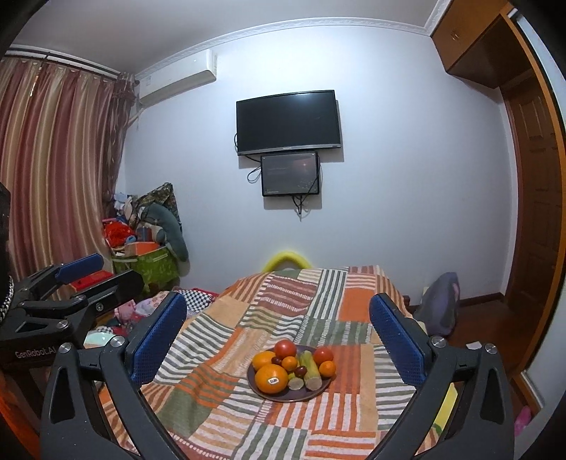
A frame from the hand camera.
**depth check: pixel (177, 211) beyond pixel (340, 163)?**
Yes.

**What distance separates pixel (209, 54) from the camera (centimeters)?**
131 cm.

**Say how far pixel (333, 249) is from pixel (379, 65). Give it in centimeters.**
151 cm.

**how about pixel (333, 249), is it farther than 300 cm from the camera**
No.

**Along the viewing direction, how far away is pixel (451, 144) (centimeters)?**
116 cm.

